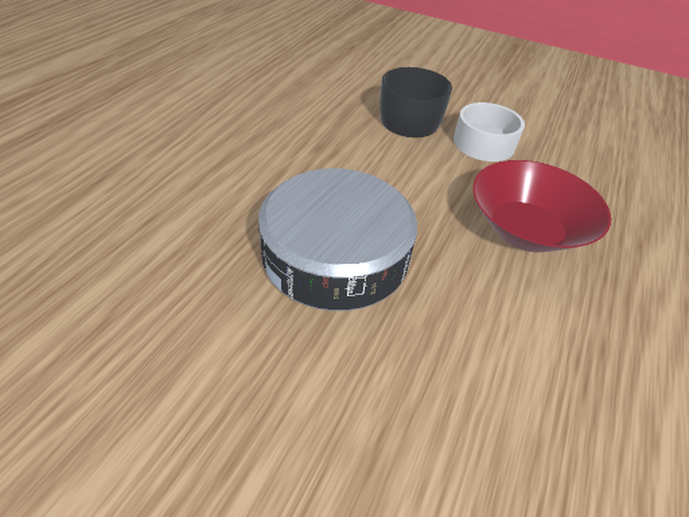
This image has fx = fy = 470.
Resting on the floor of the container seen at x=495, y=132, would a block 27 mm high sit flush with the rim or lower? no
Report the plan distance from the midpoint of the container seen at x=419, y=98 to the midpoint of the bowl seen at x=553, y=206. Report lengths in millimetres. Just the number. 139
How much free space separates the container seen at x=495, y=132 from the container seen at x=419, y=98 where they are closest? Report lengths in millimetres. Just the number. 11
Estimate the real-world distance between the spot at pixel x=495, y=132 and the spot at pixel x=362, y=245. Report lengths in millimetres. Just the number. 201
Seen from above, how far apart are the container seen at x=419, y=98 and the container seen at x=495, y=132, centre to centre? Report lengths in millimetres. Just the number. 62
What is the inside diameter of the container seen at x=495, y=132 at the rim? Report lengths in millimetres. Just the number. 43
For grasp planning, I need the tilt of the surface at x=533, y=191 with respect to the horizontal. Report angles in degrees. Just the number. 50
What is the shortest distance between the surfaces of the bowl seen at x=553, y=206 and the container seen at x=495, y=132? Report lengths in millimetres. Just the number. 31
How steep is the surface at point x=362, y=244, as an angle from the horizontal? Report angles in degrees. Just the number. 0
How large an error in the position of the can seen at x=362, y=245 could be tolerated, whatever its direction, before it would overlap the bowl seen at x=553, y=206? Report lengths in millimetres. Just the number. 44
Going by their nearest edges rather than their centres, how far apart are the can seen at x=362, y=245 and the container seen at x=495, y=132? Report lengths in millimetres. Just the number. 107
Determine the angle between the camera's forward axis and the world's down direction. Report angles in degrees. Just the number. 43
